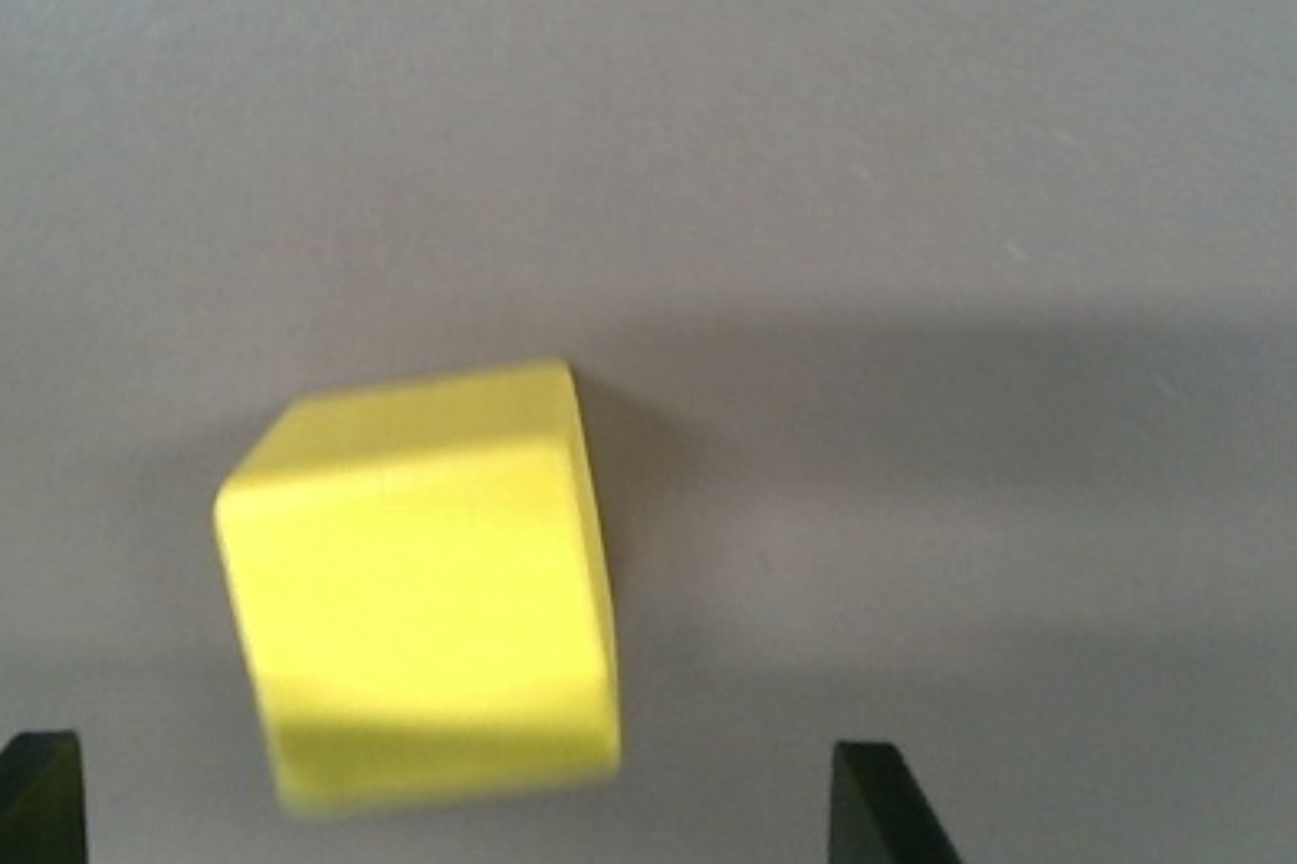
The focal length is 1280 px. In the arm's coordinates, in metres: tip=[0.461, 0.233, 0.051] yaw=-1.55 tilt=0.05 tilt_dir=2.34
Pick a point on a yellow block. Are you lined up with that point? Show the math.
Yellow block: at (431, 589)
Going straight down, the gripper lands at: (473, 752)
Offset right in the image: about -0.006 m
Offset up in the image: about 0.023 m
Image right, in the arm's axes = (cos(yaw), sin(yaw)) = (cos(-1.55), sin(-1.55)) = (0.021, -1.000)
Image up, in the arm's axes = (-sin(yaw), cos(yaw)) = (1.000, 0.021)
Move = offset right * image right + offset up * image up = -0.006 * (0.021, -1.000) + 0.023 * (1.000, 0.021) = (0.023, 0.006) m
Goal = tip + move = (0.461, 0.233) + (0.023, 0.006) = (0.484, 0.239) m
Length of the move = sqrt(0.023^2 + 0.006^2) = 0.024 m
Lined up (within 0.02 m)? 0.024 >= 0.02, so no
